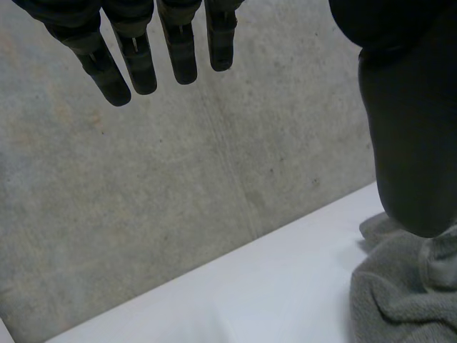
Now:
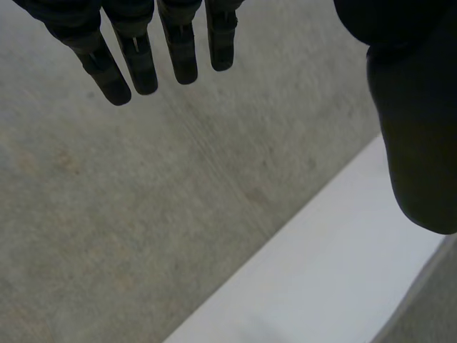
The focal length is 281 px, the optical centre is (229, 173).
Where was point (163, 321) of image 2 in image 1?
[141, 281]
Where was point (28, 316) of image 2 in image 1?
[33, 241]
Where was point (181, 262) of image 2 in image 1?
[170, 236]
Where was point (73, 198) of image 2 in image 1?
[94, 154]
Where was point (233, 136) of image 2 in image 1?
[249, 138]
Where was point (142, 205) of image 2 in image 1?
[150, 177]
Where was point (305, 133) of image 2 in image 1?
[319, 153]
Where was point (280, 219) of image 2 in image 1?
[270, 224]
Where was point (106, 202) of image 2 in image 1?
[121, 166]
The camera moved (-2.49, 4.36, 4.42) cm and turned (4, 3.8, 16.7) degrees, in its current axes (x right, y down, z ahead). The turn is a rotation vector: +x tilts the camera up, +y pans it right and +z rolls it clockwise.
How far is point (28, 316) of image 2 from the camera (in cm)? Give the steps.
Same point in image 1: (33, 241)
Lens distortion: small
Without the rotation = (33, 241) rotated by (-4, -3.8, -16.7) degrees = (32, 327)
Disparity in y = 327 - 316 = 11 px
Pixels from centre = 327 - 173 = 154 px
Depth = (focal length * move down - pixels from centre * move ahead) / disparity = (281 * 4.36 - 154 * 4.42) / 11 = (1225.16 - 680.68) / 11 = 544.48 / 11 = 49.5 cm
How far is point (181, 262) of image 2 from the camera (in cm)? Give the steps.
Same point in image 1: (170, 236)
Lens distortion: small
Without the rotation = (170, 236) rotated by (-4, -3.8, -16.7) degrees = (173, 275)
Disparity in y = 275 - 262 = 13 px
Pixels from centre = 275 - 173 = 102 px
Depth = (focal length * move down - pixels from centre * move ahead) / disparity = (281 * 4.36 - 102 * 4.42) / 13 = (1225.16 - 450.84) / 13 = 774.32 / 13 = 59.6 cm
